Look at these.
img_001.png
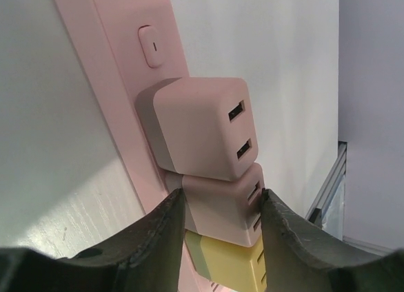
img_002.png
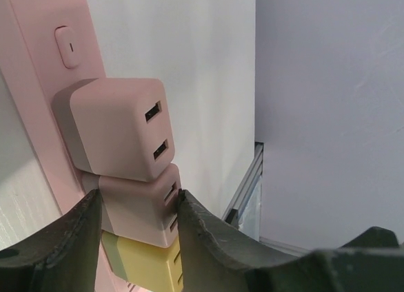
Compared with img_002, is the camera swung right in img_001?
no
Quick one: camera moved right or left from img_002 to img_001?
left
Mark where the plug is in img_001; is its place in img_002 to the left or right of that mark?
left
